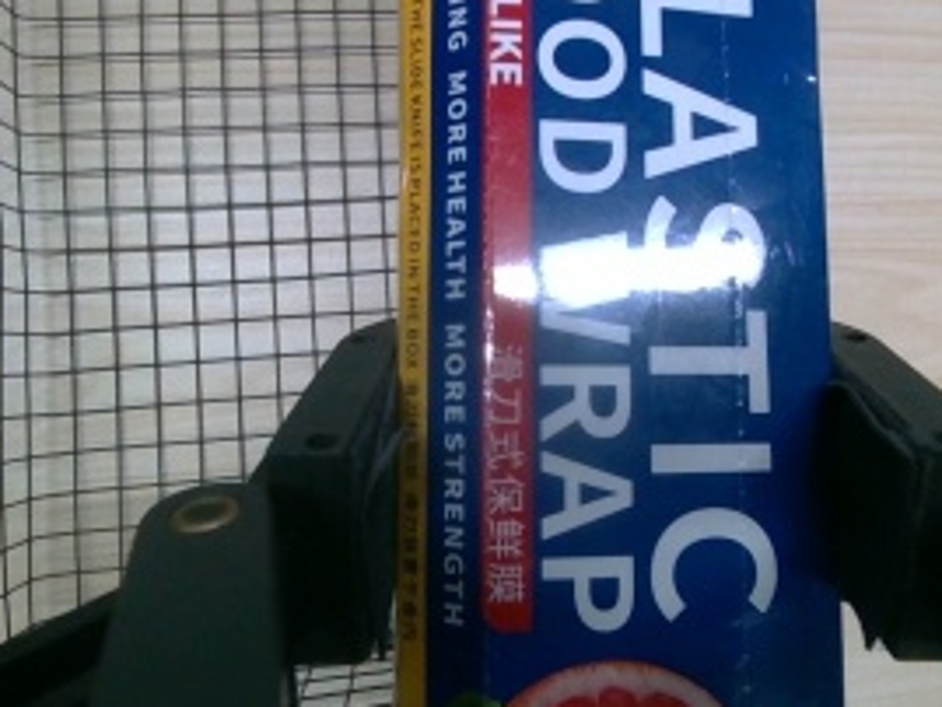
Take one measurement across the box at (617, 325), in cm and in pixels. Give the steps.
Real size ≈ 4.7 cm
Edge pixels: (404, 325), (828, 325)
Apparent size = 828 − 404 = 424 px
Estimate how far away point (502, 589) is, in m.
0.07
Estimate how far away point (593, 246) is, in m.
0.08
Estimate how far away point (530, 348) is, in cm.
7.9
